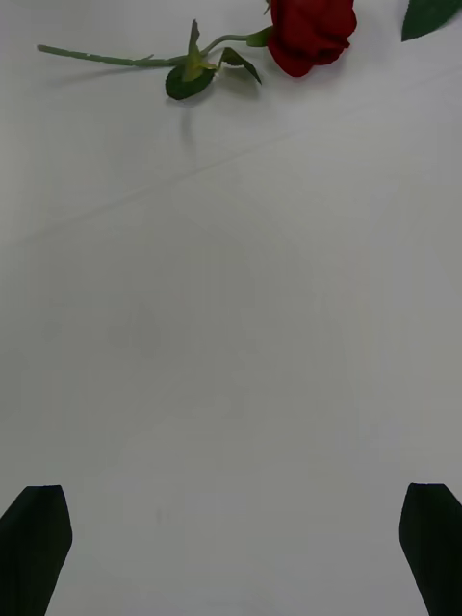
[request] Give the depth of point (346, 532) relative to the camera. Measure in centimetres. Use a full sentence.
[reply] In this image, the depth of point (346, 532) is roughly 26.0 cm.
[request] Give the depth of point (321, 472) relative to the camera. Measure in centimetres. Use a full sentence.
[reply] In this image, the depth of point (321, 472) is roughly 27.1 cm.
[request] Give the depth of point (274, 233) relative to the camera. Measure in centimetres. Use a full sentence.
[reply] In this image, the depth of point (274, 233) is roughly 31.9 cm.
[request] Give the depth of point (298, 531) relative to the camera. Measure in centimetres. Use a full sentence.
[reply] In this image, the depth of point (298, 531) is roughly 26.5 cm.
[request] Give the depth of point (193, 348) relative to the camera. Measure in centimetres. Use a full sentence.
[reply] In this image, the depth of point (193, 348) is roughly 30.7 cm.
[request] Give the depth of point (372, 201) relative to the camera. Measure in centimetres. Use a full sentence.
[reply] In this image, the depth of point (372, 201) is roughly 31.2 cm.
